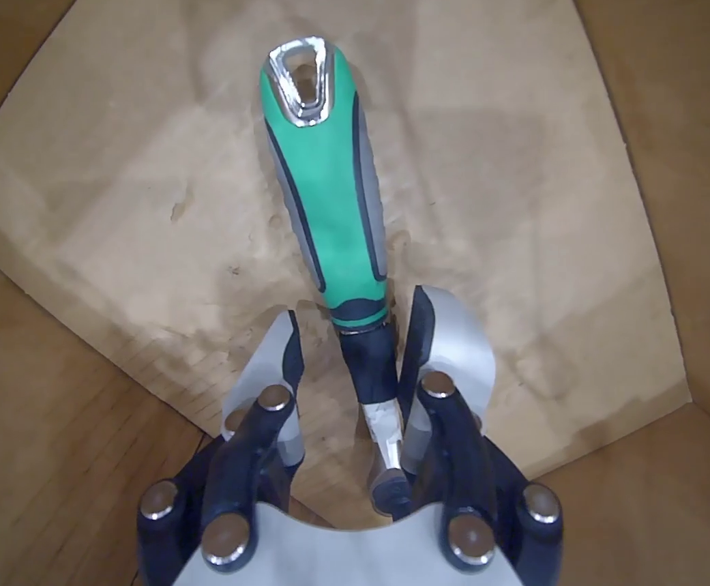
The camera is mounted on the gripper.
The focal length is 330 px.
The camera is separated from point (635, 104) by 0.096 meters.
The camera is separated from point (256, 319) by 0.144 meters.
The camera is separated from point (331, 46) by 0.087 meters.
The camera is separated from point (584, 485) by 0.173 meters.
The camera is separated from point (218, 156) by 0.115 meters.
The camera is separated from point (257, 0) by 0.096 meters.
